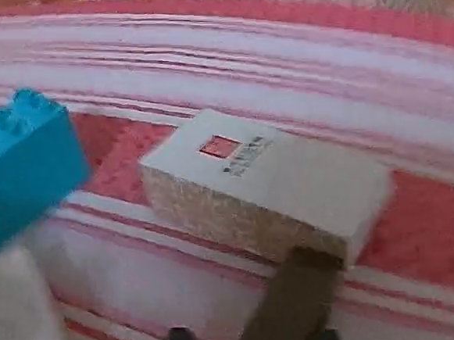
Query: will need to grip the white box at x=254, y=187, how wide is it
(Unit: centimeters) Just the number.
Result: 4.3
